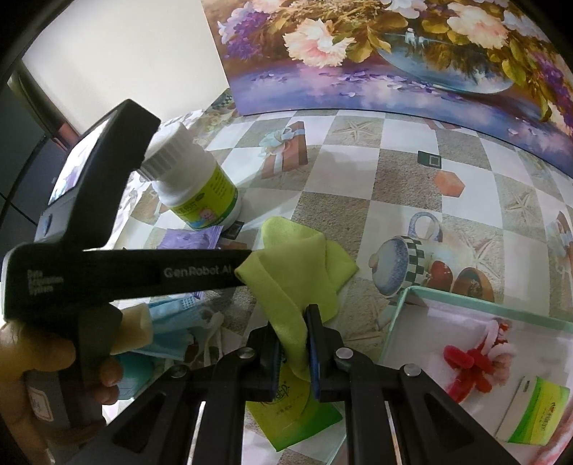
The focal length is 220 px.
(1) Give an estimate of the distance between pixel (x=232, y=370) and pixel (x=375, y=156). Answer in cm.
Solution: About 20.9 centimetres
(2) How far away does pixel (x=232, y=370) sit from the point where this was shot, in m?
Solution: About 0.064 metres
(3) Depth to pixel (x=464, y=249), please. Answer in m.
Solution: About 0.126 metres
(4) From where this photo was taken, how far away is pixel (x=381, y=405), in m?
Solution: About 0.045 metres
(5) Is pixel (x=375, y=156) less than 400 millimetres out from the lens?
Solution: Yes
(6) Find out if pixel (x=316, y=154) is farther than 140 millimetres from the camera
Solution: Yes
